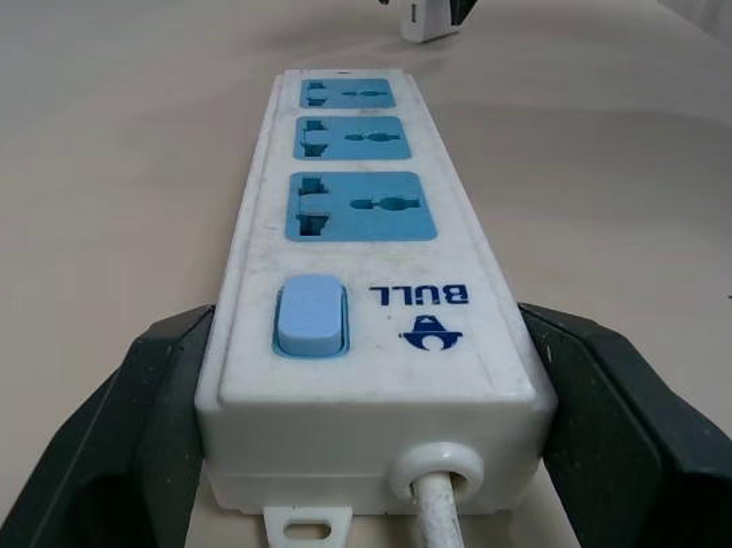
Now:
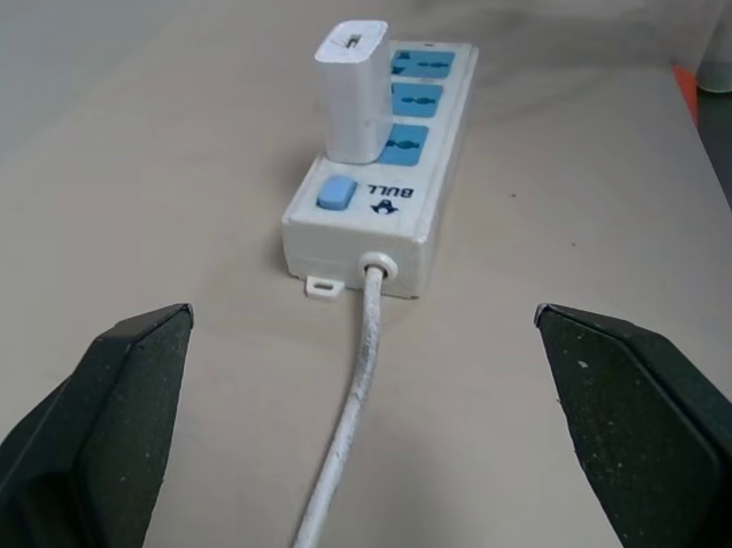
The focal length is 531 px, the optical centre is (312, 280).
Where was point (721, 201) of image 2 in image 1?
out of view
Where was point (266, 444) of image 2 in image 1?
out of view
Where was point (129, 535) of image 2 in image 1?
on the gripper
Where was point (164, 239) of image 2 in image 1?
hidden
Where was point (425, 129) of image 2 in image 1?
moved
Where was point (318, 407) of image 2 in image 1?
out of view
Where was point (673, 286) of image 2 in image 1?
out of view
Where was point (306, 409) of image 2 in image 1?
out of view
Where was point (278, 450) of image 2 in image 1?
out of view
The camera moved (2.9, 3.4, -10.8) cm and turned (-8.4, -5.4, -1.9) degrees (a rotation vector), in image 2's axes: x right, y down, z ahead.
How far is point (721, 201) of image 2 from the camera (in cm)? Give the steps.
Same point in image 1: out of view, so can't triangulate
Depth: about 22.8 cm
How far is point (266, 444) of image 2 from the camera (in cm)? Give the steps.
Same point in image 1: out of view, so can't triangulate
Depth: about 16.9 cm
